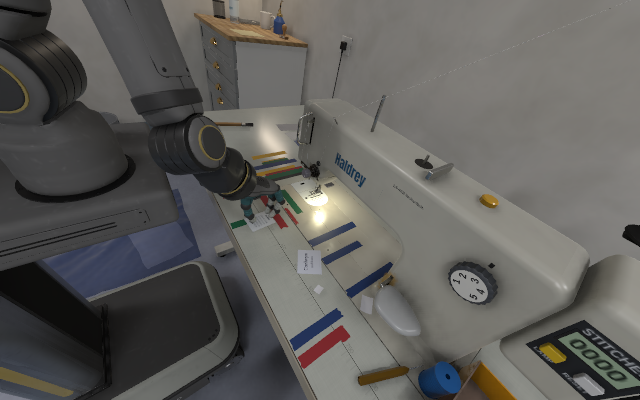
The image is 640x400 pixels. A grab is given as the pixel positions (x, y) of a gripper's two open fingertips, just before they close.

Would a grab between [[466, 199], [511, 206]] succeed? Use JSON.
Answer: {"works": true}

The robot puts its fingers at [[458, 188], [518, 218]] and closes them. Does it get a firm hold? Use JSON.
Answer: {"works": true}

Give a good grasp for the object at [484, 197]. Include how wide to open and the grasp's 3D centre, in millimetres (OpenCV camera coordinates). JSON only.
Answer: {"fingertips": [[470, 191], [506, 213]], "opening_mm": 41, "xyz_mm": [189, 2, 255]}

